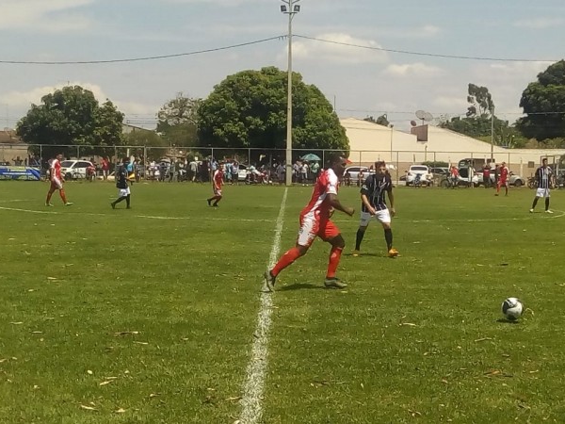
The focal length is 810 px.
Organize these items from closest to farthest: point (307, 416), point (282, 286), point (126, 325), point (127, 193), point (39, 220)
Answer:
1. point (307, 416)
2. point (126, 325)
3. point (282, 286)
4. point (39, 220)
5. point (127, 193)

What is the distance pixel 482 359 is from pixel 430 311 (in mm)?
2218

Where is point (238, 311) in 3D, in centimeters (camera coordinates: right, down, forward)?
(-51, 116, 946)

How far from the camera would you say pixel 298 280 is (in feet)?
39.1

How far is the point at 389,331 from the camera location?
8495mm

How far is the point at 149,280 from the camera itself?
38.6 ft

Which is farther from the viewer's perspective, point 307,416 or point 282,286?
point 282,286

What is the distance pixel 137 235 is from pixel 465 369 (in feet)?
40.7

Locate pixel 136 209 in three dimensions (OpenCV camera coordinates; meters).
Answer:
(-4.93, -0.08, 27.29)

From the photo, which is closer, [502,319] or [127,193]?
[502,319]

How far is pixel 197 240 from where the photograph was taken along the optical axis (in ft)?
56.9

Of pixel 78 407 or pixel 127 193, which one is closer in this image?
pixel 78 407

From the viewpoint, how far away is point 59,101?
7751cm

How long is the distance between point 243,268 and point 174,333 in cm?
489

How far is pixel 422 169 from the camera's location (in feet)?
216

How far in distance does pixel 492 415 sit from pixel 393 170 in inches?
2883

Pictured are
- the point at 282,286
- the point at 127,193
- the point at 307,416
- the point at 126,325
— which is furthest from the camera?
the point at 127,193

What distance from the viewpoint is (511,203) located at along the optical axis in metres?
35.6

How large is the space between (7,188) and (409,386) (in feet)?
131

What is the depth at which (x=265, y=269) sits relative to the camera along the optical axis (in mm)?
12976

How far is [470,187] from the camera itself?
59595mm

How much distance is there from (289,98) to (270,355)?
47.7m

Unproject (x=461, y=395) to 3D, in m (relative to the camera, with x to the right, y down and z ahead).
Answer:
(1.39, 1.42, 6.29)
